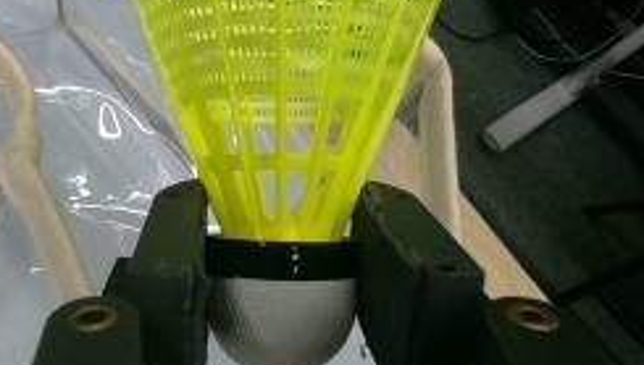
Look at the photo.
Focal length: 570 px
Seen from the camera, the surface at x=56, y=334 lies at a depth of 2.5 in.
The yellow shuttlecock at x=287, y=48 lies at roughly 3.2 in from the camera.
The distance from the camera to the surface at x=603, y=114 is 62.4 in.
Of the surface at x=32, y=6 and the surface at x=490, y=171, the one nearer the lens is the surface at x=32, y=6.
